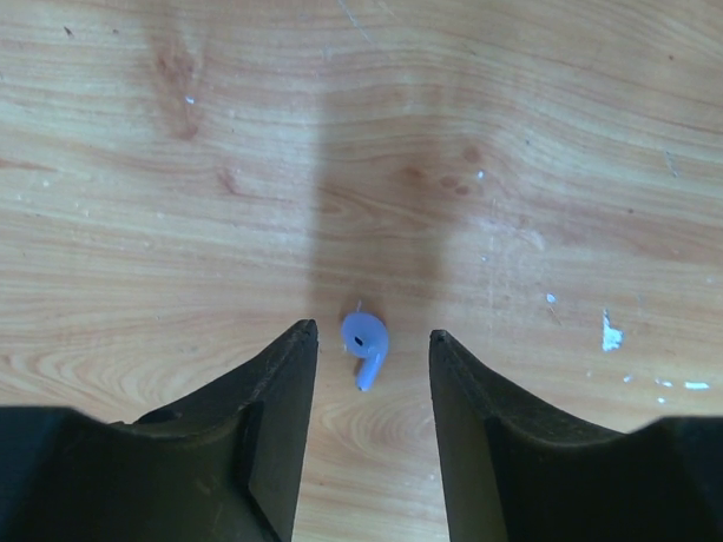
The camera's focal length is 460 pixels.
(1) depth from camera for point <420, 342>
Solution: That's 0.170 m.
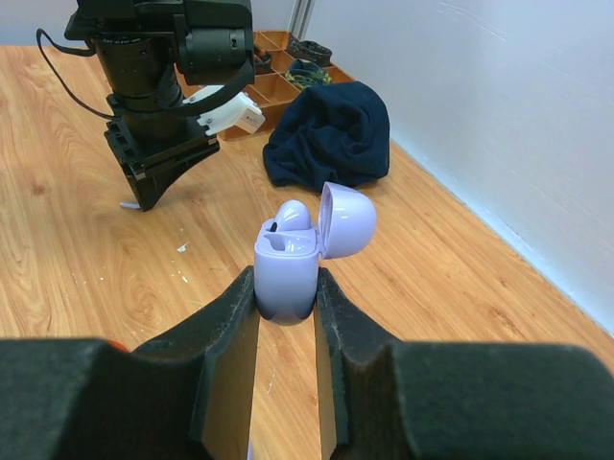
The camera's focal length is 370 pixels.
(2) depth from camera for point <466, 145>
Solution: That's 0.659 m.
